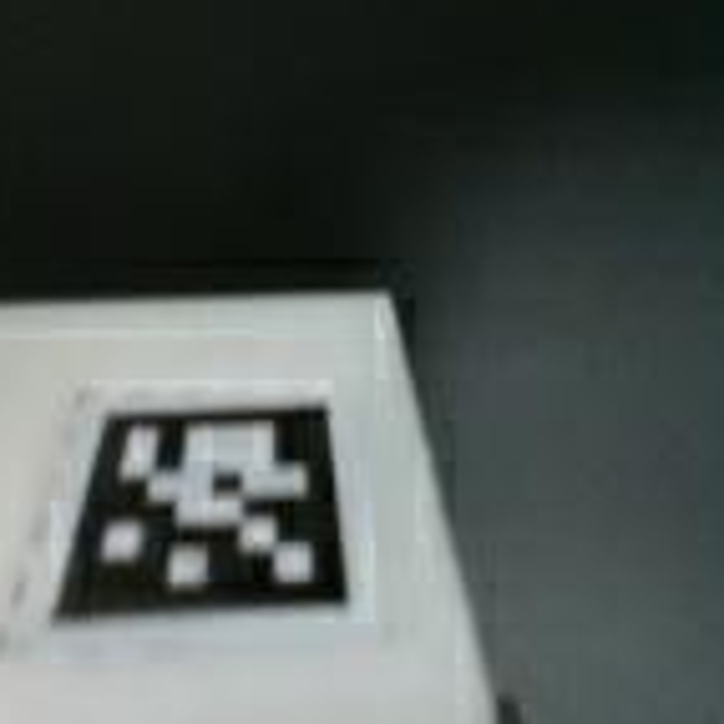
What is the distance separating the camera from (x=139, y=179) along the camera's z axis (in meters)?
0.095

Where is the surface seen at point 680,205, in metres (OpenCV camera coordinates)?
(0.040, -0.011, 0.103)

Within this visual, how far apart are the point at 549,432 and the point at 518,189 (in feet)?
0.063

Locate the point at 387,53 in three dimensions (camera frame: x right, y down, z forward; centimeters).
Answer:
(0.3, -2.1, 9.6)

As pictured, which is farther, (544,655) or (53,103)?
(544,655)

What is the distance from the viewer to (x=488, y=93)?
98 millimetres

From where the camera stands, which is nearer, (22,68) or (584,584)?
(22,68)

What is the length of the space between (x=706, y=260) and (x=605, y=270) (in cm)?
1.3

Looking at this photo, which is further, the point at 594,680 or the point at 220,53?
the point at 594,680

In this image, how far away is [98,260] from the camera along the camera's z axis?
9.6 cm

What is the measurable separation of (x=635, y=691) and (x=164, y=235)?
0.074m

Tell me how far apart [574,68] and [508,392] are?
0.024 meters

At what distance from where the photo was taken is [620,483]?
0.109 metres

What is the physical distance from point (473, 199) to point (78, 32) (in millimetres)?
49

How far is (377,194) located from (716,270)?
1.71 inches

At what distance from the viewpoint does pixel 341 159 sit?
0.097m

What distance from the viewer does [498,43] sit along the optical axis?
0.097 meters

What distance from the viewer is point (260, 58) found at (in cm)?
9.4

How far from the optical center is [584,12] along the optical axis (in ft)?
0.319

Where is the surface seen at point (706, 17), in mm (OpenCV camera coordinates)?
(41, -23, 99)

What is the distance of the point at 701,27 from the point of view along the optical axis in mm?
99
